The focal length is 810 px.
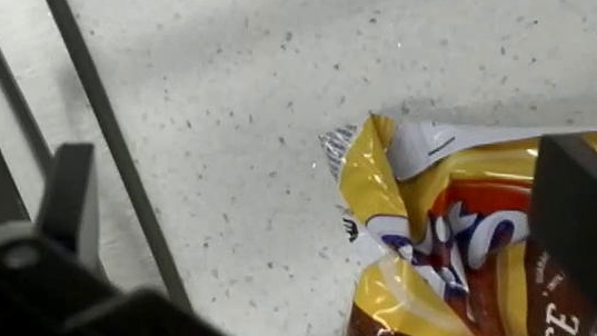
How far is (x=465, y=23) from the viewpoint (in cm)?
30.8

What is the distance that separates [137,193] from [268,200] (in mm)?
52

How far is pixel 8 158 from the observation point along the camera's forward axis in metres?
0.314

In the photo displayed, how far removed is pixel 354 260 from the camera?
0.342 meters

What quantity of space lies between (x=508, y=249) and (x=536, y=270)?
1.3 cm

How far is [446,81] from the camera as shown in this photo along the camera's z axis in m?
0.316

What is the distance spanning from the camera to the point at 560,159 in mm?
160

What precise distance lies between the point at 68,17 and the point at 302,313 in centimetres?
15.5

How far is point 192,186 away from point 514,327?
0.409 ft

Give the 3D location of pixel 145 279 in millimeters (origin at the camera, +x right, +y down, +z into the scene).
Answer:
(-63, 46, 334)

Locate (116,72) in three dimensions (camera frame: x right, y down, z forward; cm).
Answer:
(-7.0, -3.6, 30.4)

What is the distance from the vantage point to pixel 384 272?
29.2 centimetres

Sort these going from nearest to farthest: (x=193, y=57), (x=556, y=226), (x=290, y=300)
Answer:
(x=556, y=226), (x=193, y=57), (x=290, y=300)

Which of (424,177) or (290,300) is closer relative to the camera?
(424,177)

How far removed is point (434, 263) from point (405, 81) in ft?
0.232

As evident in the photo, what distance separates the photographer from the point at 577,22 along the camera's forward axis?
1.019ft

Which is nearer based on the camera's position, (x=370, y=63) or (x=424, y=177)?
(x=424, y=177)

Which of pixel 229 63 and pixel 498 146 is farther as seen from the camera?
pixel 229 63

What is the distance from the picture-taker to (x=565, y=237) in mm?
159

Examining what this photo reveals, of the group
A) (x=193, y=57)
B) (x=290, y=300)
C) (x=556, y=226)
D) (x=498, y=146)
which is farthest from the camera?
(x=290, y=300)

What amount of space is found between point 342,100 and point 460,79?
0.044 meters

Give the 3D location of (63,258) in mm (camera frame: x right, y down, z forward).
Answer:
(-32, 13, 110)

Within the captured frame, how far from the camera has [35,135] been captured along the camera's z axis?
1.013 feet
